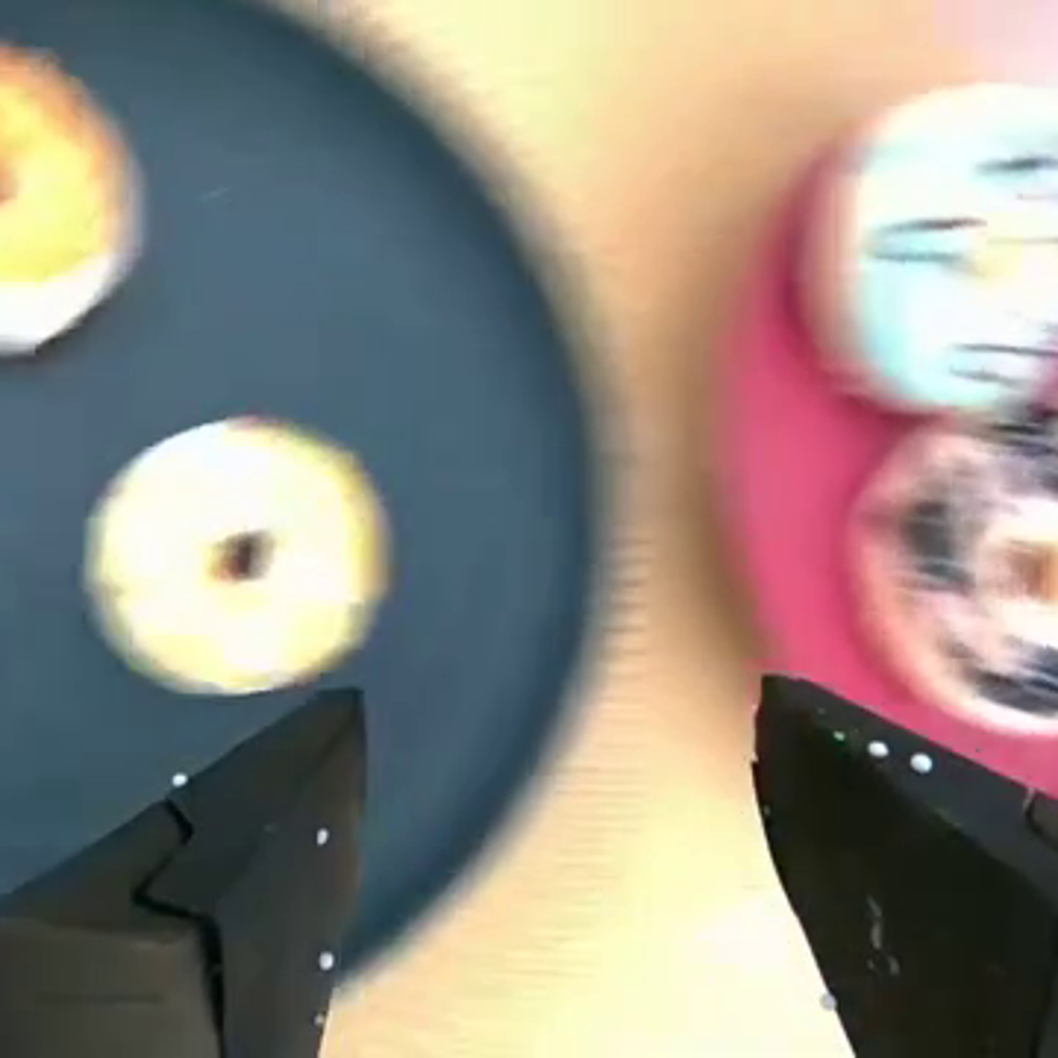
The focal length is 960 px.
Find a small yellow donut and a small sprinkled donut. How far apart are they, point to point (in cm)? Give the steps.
Small yellow donut: at (239, 524), depth: about 17.0 cm
Small sprinkled donut: at (1024, 556), depth: about 23.7 cm
Offset across the image: about 18.0 cm
Depth offset = 23.7 - 17.0 = 6.7 cm
Total distance = sqrt(offset across the image^2 + depth offset^2) = sqrt(18.0^2 + 6.7^2) = 19.2 cm
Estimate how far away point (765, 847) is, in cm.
23.9
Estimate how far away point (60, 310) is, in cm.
16.6
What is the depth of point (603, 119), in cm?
24.5
